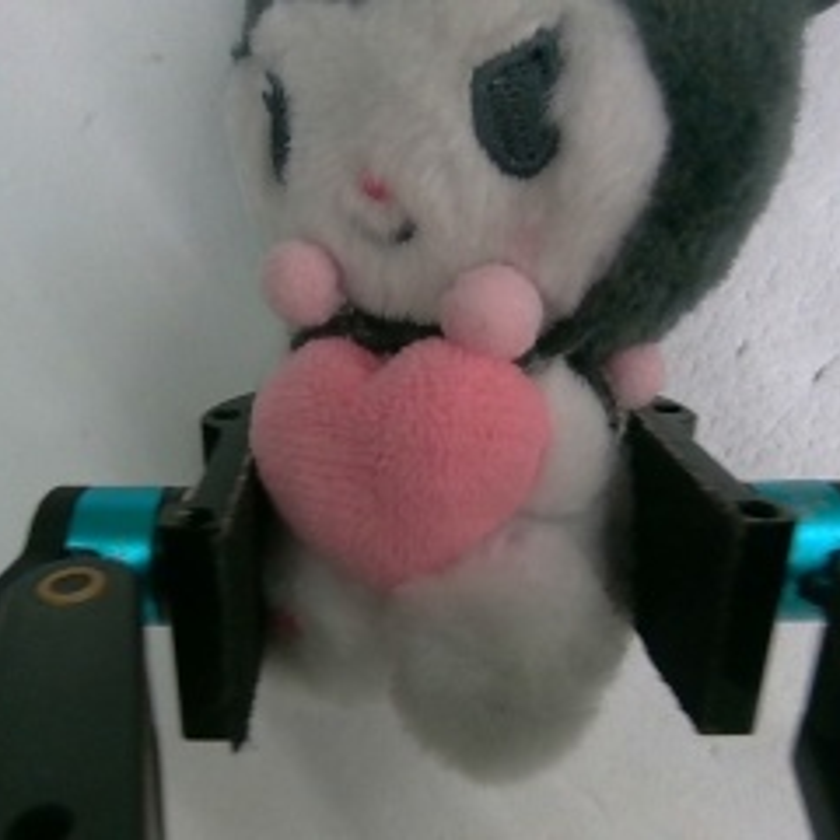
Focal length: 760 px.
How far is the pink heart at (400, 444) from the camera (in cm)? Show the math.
Physical size ≈ 2.3 cm
Edges: (400, 355), (400, 582)
Size in the image = 582 − 355 = 227 px
Distance from the camera = focal length × physical size / size in the image = 760 × 2.3 / 227 = 7.7 cm
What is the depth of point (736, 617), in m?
0.07
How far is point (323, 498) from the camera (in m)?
0.08
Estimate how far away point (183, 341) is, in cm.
12.1
